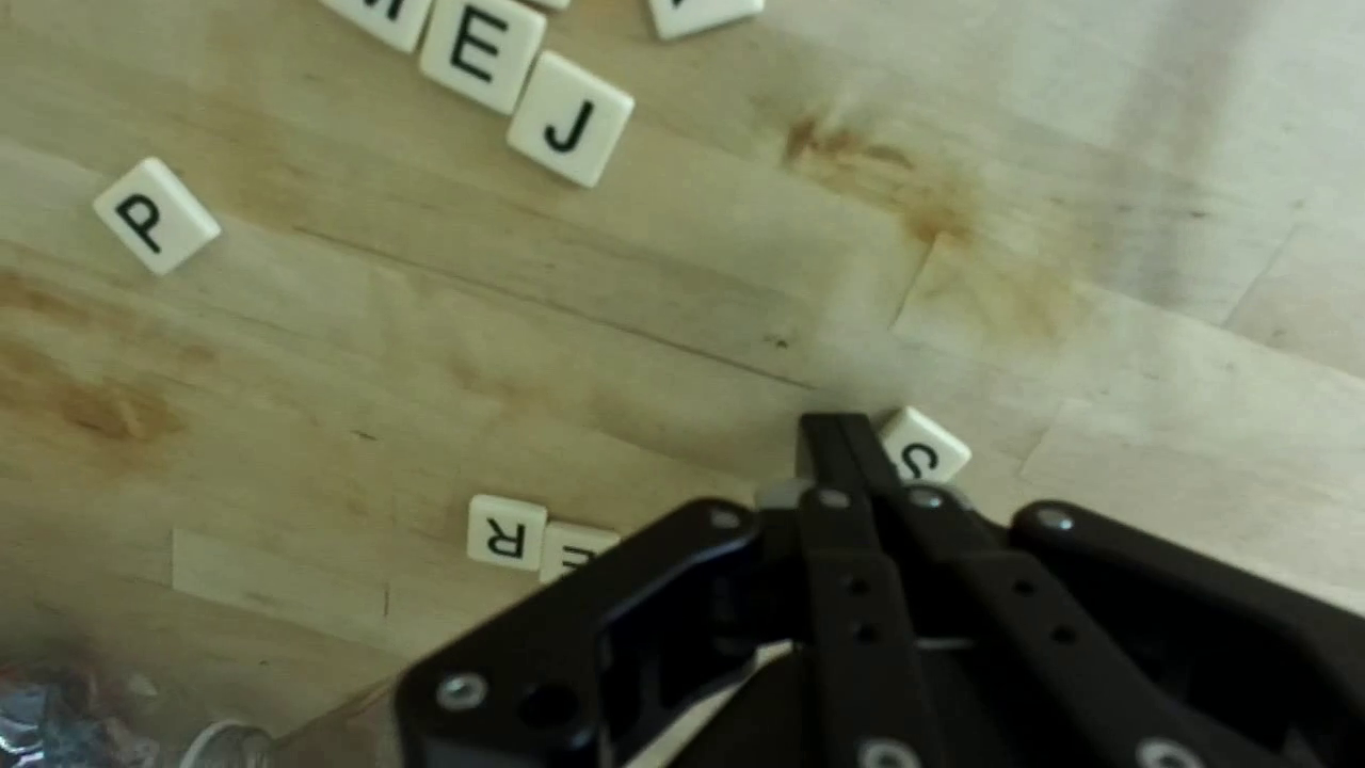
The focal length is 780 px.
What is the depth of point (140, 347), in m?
0.182
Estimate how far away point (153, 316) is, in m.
0.177
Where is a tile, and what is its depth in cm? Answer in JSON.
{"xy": [930, 446], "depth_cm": 17.5}
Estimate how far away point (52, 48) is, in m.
0.151
